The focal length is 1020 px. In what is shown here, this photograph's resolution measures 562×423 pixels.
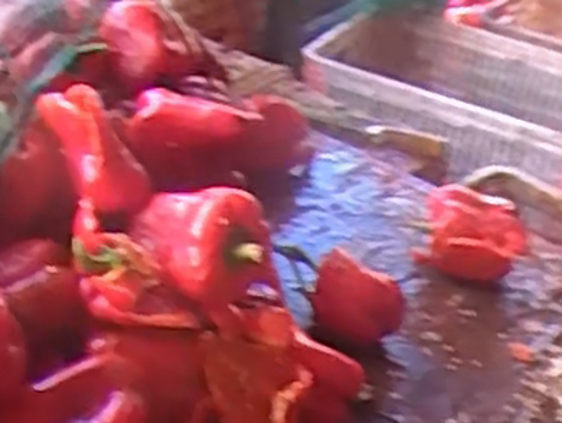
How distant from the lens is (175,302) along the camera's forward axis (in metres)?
0.781

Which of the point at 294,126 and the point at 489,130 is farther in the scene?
the point at 489,130

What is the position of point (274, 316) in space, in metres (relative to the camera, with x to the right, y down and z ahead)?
(-0.005, 0.083, 0.803)

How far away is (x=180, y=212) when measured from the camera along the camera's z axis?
79.8cm

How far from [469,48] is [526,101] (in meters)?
0.163

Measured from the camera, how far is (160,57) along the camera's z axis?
1.027m

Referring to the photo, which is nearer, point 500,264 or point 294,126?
point 500,264

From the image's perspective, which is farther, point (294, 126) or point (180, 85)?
point (294, 126)

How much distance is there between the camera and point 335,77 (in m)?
1.714

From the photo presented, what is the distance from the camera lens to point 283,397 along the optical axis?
0.784m

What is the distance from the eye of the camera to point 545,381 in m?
0.932

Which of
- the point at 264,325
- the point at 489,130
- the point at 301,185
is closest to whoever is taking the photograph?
the point at 264,325

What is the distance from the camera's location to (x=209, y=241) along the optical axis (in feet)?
2.527

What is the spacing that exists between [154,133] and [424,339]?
32.1 centimetres

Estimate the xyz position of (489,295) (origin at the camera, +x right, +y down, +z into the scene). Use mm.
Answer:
(211, 85, 1034)

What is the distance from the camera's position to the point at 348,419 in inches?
33.21

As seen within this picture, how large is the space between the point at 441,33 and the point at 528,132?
476 mm

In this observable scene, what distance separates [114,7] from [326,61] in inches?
29.69

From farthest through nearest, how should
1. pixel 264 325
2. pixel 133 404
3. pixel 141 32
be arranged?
pixel 141 32 → pixel 264 325 → pixel 133 404

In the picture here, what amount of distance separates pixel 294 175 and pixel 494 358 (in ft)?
1.211

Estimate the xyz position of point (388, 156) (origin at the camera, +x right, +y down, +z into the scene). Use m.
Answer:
(0.138, -0.071, 1.313)

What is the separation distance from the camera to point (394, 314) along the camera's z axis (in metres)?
0.935

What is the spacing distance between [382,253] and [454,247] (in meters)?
0.082
